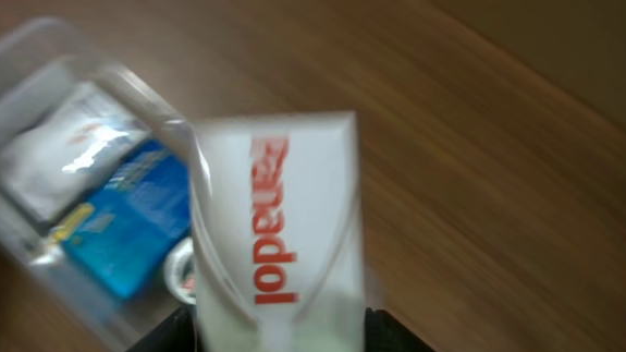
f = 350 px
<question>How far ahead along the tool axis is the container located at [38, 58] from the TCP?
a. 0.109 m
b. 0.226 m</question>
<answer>b.</answer>
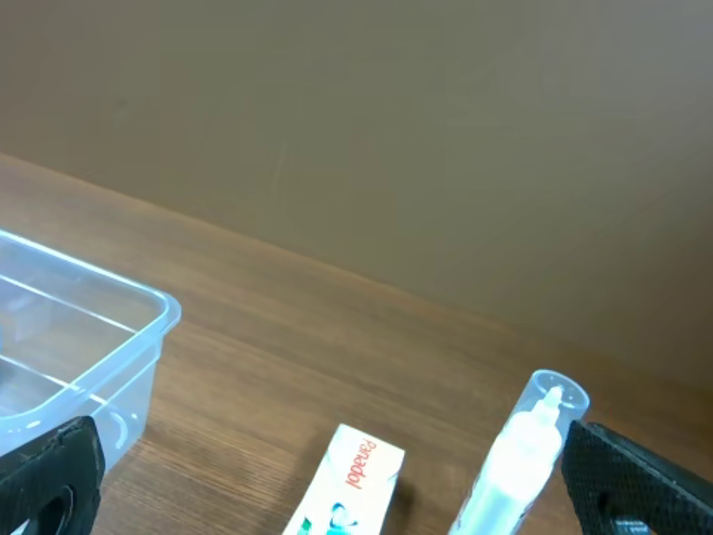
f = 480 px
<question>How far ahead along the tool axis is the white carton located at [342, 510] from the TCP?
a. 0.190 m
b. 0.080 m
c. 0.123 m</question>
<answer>c.</answer>
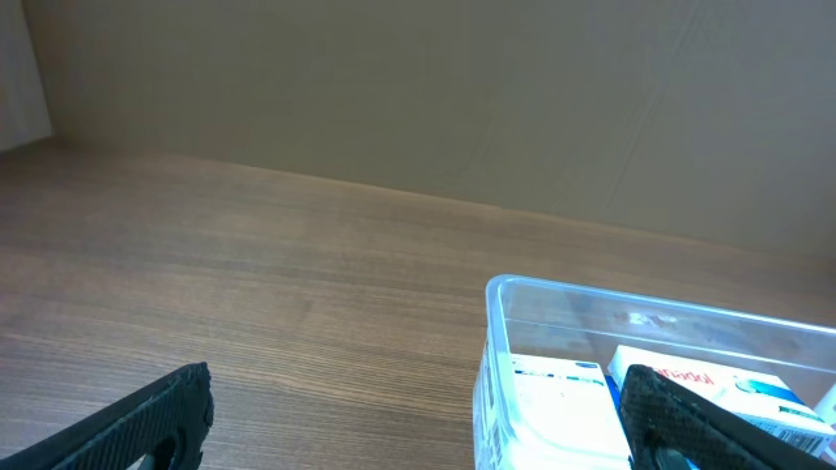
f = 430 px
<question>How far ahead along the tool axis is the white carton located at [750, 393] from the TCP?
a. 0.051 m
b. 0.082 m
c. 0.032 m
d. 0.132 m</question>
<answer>d.</answer>
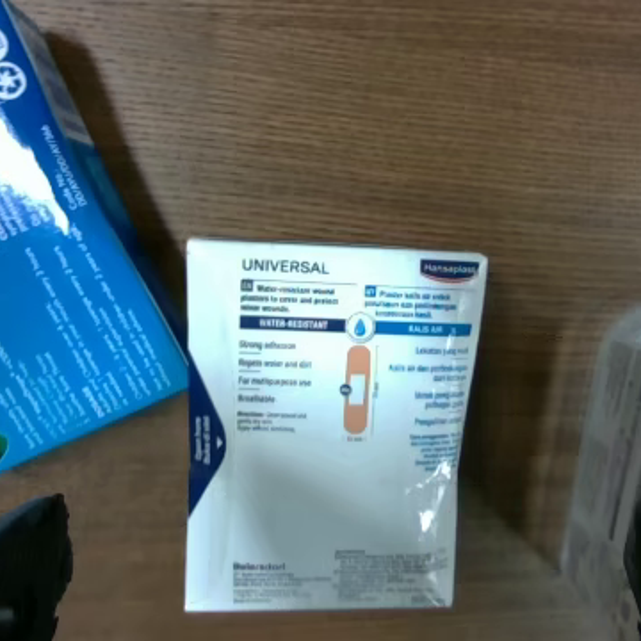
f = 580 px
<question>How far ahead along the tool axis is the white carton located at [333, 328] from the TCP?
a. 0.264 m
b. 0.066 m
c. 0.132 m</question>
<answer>b.</answer>
